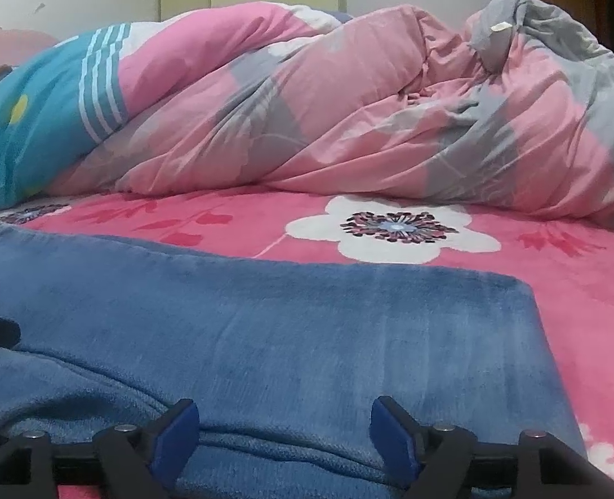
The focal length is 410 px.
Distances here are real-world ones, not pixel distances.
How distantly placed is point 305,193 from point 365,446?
19.81 inches

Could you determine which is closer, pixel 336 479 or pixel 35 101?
pixel 336 479

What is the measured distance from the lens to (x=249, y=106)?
592 millimetres

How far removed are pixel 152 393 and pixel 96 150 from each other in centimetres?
62.1

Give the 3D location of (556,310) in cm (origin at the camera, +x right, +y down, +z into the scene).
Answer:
(18.0, 3.7, 26.3)

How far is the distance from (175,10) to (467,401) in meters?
2.579

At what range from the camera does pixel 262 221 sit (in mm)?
506

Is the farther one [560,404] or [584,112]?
[584,112]

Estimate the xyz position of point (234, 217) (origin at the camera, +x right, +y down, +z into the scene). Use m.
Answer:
(-0.090, -0.041, 0.522)

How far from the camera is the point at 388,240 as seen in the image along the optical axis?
425 mm

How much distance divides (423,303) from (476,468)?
0.156 meters

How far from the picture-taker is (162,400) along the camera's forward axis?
146 mm

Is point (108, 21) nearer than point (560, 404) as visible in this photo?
No

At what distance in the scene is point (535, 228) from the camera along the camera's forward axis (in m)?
0.495

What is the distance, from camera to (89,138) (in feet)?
2.038

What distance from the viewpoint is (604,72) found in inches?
23.67

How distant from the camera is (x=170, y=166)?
608mm

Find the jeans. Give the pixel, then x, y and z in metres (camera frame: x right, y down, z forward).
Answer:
(263,329), at (-0.022, 0.041, 0.214)
